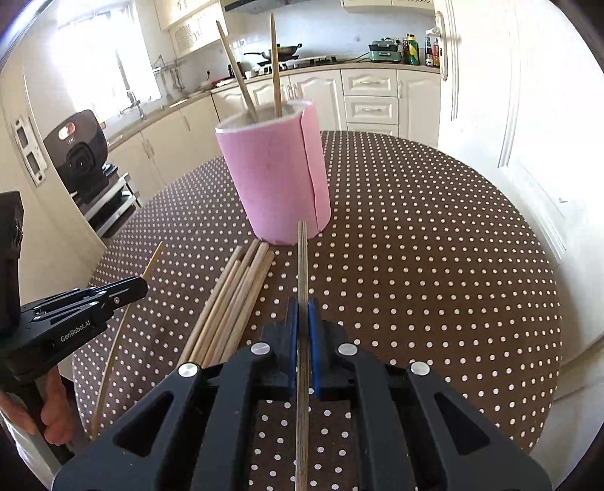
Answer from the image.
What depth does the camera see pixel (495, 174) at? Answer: 324 mm
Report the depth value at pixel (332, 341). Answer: 85 mm
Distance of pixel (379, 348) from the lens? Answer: 123 mm
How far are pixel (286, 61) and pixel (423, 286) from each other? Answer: 2050 mm
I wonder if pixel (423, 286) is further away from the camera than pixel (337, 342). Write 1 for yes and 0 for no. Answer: 1
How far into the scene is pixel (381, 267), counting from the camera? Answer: 164 mm
